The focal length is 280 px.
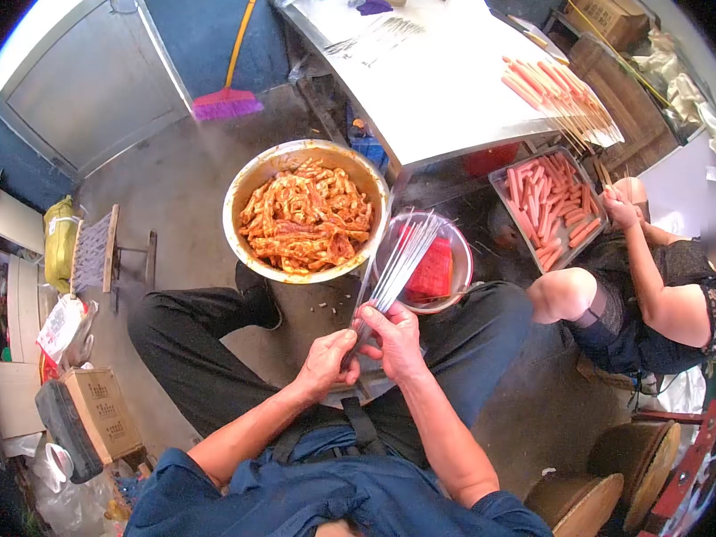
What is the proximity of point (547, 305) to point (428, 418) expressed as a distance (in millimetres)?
358

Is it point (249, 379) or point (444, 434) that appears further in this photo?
point (249, 379)

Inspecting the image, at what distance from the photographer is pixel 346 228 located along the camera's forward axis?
0.516m

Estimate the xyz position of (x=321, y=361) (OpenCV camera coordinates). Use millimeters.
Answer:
(-50, 127, 359)

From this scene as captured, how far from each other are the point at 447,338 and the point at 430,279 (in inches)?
8.18

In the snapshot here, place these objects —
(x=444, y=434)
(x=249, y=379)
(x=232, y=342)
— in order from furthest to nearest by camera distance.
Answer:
1. (x=232, y=342)
2. (x=249, y=379)
3. (x=444, y=434)

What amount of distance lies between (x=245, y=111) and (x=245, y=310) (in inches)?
32.08

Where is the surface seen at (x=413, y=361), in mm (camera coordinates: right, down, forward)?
(75, 126, 354)

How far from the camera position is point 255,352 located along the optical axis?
74.6cm

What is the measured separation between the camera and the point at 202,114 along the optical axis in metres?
0.884

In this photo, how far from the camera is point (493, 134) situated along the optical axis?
0.411 metres

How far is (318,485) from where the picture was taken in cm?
23.6

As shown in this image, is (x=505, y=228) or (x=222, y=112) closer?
(x=505, y=228)

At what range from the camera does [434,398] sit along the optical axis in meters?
0.345

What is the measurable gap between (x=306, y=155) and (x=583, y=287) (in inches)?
25.57

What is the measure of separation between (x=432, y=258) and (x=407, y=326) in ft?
0.924

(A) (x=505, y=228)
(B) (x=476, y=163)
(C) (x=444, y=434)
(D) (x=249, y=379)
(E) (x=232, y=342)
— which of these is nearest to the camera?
(C) (x=444, y=434)

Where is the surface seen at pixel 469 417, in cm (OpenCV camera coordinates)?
(18.8, 24.9, 38.4)

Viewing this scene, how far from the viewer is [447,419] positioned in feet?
1.094

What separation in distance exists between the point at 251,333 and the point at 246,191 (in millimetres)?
438

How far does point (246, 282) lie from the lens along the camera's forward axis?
0.773 metres

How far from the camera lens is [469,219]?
2.856 ft
